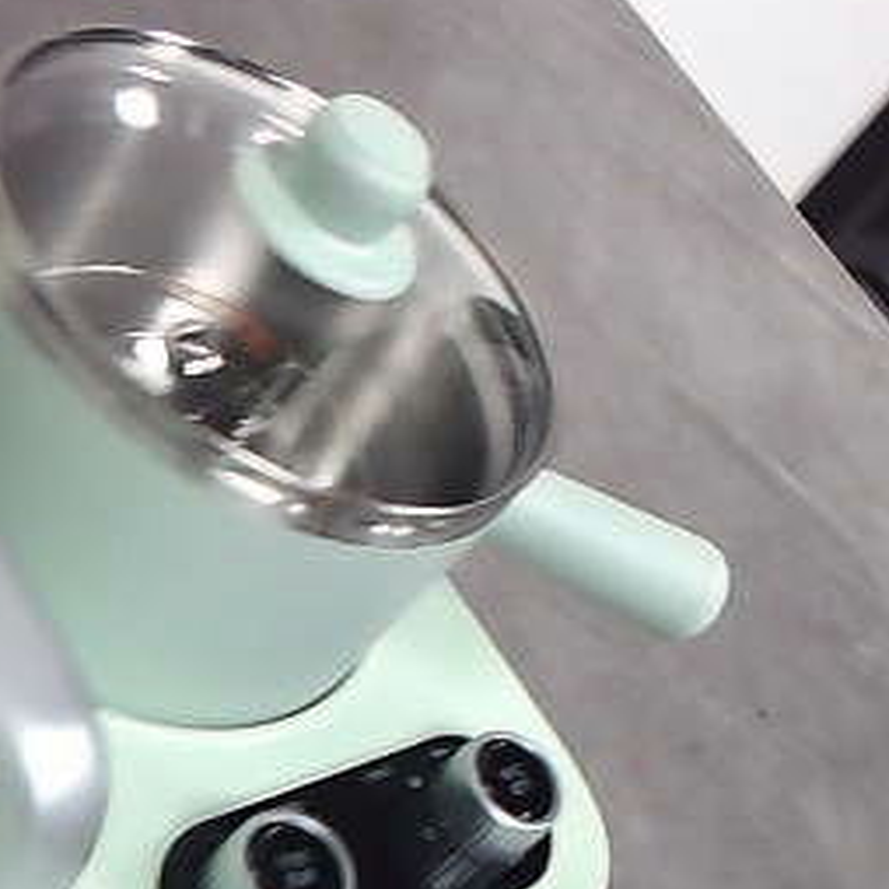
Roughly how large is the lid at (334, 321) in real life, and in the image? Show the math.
Physical size ≈ 15.4 cm
Edges: (8, 68), (530, 474)
Size in the image = sqrt((530 - 8)^2 + (474 - 68)^2) = 661 px
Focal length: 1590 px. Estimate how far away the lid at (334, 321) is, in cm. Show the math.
Distance = focal length * physical size / size in the image = 1590 * 15.4 / 661 = 37.0 cm
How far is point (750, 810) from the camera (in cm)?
61.8
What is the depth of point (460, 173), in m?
0.784
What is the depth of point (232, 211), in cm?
37.2
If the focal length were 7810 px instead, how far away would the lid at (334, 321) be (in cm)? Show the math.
Distance = focal length * physical size / size in the image = 7810 * 15.4 / 661 = 182.0 cm
